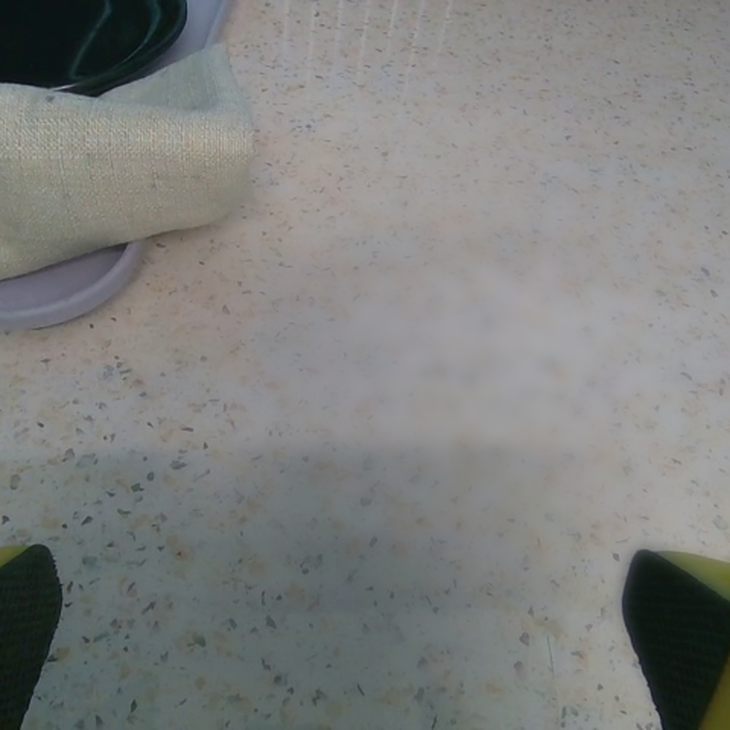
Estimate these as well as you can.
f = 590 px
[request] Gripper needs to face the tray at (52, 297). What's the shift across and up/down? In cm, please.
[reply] Left by 9.4 cm and up by 0.6 cm
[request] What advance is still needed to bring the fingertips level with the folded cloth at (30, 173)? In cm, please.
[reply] Approx. 10.1 cm
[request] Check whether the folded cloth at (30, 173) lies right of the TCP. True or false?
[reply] False
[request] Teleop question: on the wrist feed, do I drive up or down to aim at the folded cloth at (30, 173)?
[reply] Up
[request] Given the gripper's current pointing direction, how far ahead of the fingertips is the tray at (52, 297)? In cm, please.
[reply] Approx. 11.0 cm
